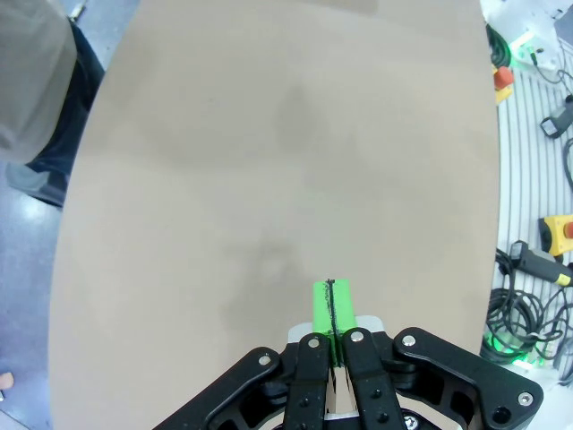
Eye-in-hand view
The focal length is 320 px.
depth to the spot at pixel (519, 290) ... 47.9 cm
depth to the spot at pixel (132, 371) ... 35.0 cm
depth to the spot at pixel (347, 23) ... 41.1 cm
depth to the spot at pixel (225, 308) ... 36.6 cm
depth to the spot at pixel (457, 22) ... 42.2 cm
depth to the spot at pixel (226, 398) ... 8.8 cm
